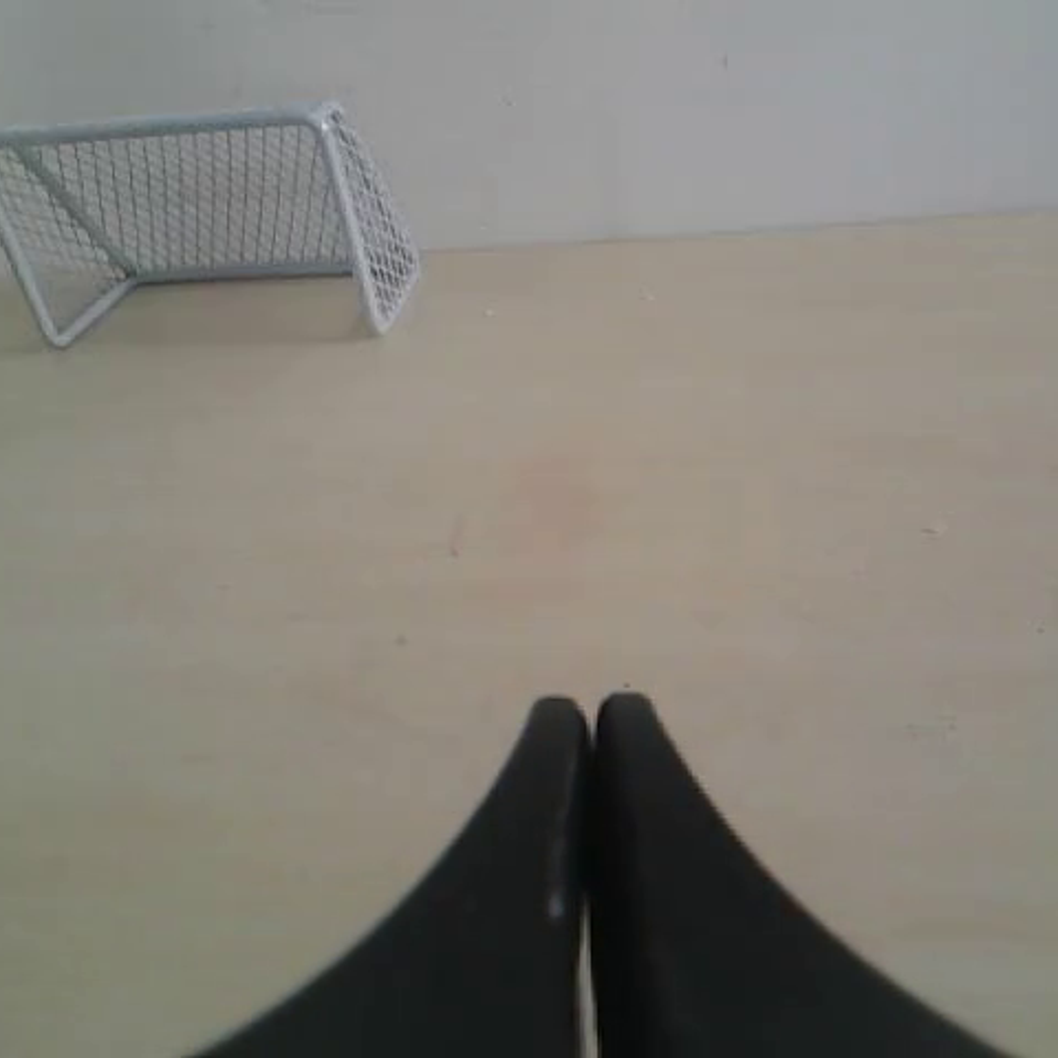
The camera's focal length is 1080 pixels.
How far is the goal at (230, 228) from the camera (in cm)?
57.0
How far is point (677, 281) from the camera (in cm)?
59.5
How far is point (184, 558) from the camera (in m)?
0.438
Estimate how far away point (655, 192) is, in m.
0.632
